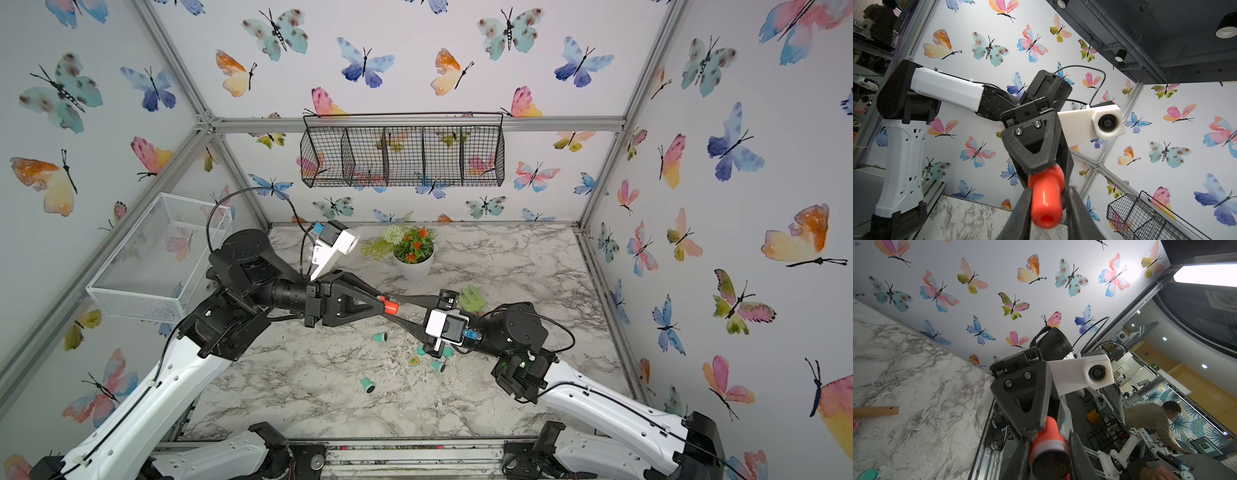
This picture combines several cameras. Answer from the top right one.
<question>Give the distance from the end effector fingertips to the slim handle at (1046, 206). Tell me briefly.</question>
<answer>Approximately 0.026 m.</answer>
